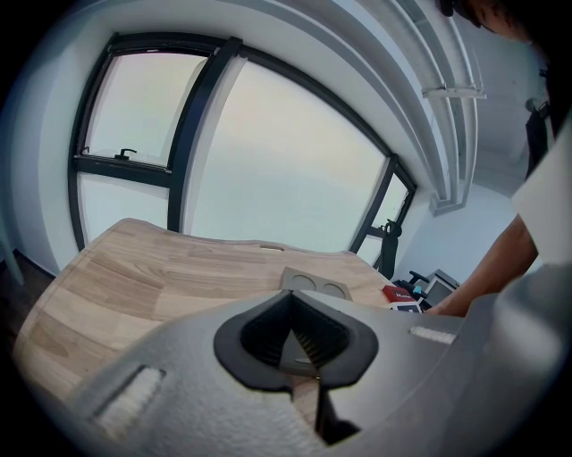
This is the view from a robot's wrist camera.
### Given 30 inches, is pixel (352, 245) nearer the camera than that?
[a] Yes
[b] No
b

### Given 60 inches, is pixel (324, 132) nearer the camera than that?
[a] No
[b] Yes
b

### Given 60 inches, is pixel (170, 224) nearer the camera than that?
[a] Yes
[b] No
a

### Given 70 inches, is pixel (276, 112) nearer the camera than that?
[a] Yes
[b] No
a

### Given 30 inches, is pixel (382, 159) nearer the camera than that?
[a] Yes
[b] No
b

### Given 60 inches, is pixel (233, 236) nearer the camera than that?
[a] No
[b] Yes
b

